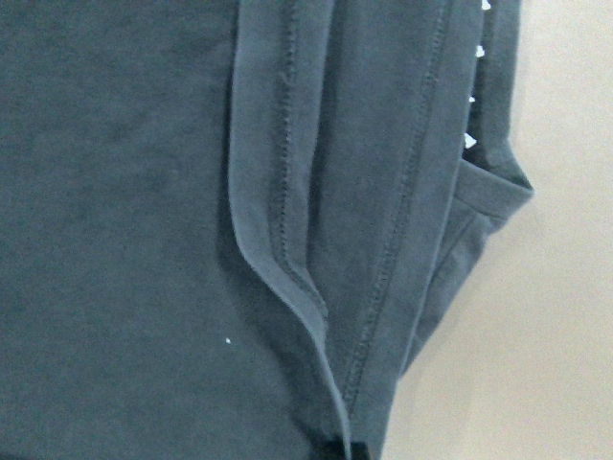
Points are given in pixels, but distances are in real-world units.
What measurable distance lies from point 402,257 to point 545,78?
11.4 cm

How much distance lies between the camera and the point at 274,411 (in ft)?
0.546

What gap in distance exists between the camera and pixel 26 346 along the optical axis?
15.8 cm

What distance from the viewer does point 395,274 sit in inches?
6.69

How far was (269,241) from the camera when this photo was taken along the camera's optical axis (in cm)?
17.1

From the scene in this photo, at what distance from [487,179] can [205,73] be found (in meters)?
0.122

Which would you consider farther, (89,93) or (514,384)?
(514,384)

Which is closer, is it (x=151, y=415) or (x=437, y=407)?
(x=151, y=415)

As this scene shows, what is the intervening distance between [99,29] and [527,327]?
0.223m

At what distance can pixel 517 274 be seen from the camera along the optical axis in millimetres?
206

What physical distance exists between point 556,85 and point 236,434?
0.675ft

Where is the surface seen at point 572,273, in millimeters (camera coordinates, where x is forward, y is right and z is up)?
(212, 127, -22)

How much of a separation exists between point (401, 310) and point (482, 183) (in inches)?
2.50

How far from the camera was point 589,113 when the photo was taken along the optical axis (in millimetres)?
209

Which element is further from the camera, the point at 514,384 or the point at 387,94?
the point at 514,384

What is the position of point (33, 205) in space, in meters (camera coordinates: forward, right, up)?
(0.162, -0.101, 0.008)

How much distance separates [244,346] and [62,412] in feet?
0.223

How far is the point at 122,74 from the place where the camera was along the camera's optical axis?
168mm

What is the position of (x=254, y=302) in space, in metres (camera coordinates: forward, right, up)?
(0.170, -0.021, -0.028)

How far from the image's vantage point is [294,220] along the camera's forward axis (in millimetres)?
172

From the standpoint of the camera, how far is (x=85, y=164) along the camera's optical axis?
166mm
